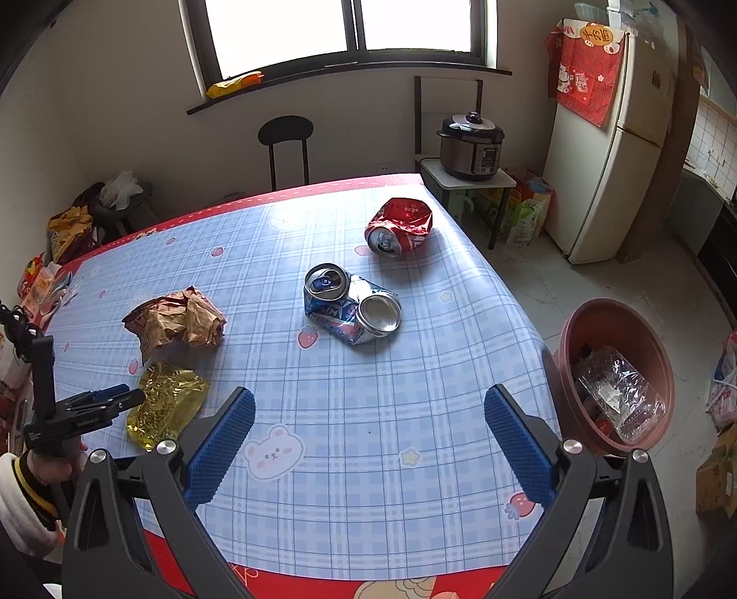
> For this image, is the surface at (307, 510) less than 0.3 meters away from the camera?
Yes.
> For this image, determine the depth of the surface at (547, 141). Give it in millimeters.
Approx. 1269 millimeters.
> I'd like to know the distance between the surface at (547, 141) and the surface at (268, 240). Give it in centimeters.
Approx. 177.2 centimeters.
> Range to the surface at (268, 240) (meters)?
Approx. 0.459 meters.
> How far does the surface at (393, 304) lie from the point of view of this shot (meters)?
Approx. 0.328 meters.
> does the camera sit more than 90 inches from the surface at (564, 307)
No.
